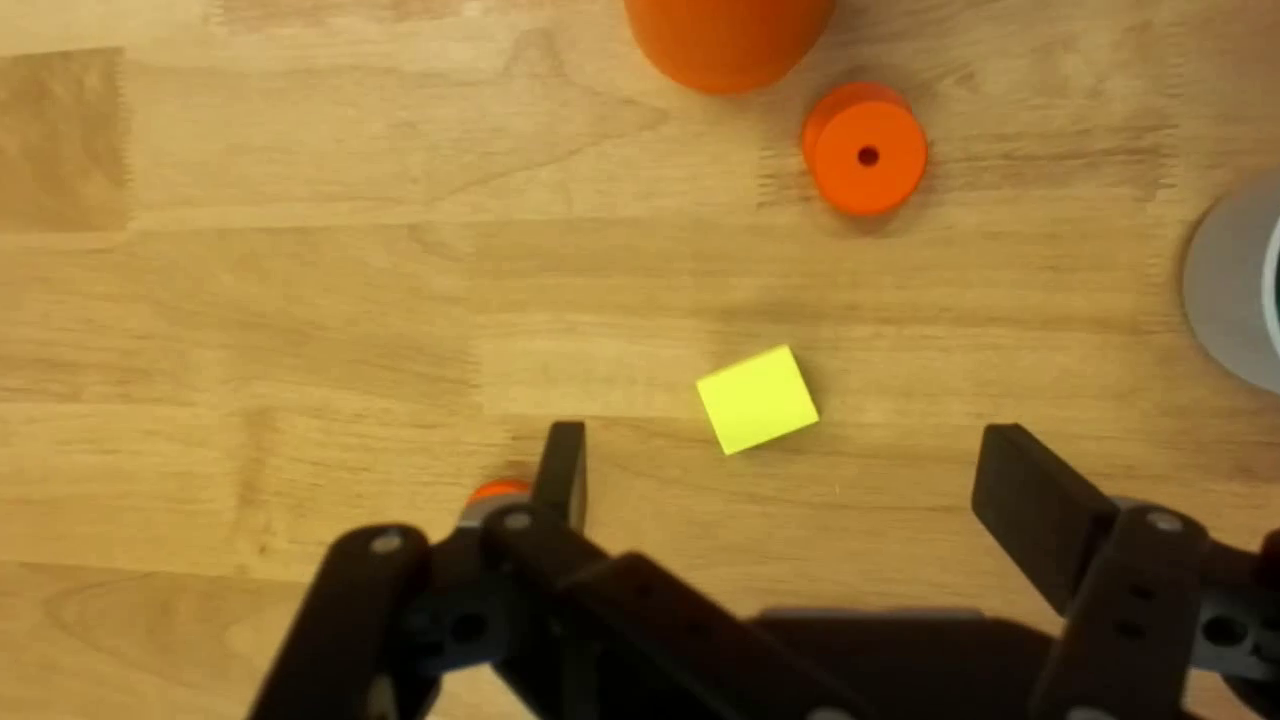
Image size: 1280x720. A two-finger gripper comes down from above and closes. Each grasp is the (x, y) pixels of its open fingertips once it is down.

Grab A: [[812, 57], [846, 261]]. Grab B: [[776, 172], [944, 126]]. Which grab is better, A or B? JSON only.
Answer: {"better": "B", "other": "blocked"}

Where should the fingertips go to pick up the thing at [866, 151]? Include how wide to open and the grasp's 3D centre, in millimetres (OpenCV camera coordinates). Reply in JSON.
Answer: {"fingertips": [[763, 191], [964, 123]], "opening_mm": 69, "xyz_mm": [75, -71, 253]}

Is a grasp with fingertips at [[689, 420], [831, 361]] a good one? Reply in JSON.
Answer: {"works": true}

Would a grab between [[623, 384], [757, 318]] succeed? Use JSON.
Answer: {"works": false, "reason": "slips"}

